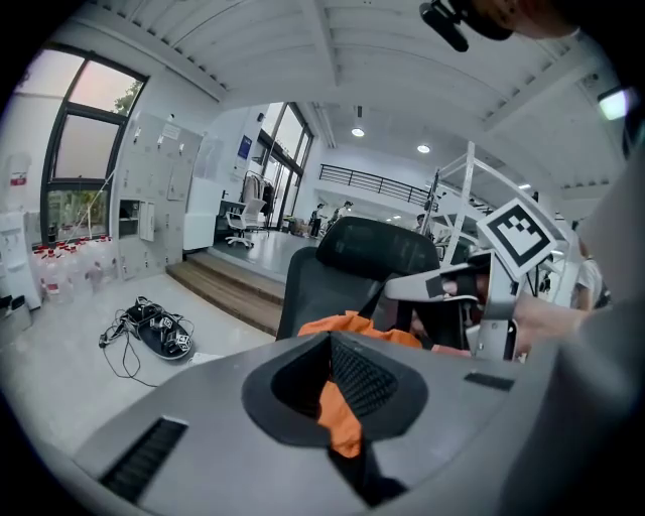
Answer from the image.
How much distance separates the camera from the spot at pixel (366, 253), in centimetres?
43.1 centimetres
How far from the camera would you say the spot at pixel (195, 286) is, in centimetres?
140.6 centimetres
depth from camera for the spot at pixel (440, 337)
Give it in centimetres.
14.8 centimetres
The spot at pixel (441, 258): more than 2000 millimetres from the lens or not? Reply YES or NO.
NO
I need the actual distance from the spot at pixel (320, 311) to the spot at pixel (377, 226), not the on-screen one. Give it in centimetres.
31.4 centimetres
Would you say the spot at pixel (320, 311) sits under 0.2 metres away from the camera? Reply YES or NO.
NO
